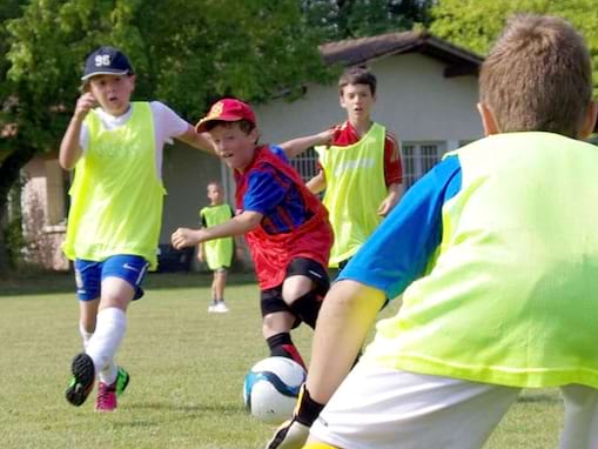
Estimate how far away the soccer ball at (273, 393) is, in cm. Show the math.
Edge pixels: (273, 356), (273, 423)
Actual size ≈ 26.4 cm
Apparent size = 423 - 356 = 67 px
Focal length ≈ 1410 px
Depth = focal length × actual size / apparent size = 1410 × 26.4 / 67 = 555.6 cm
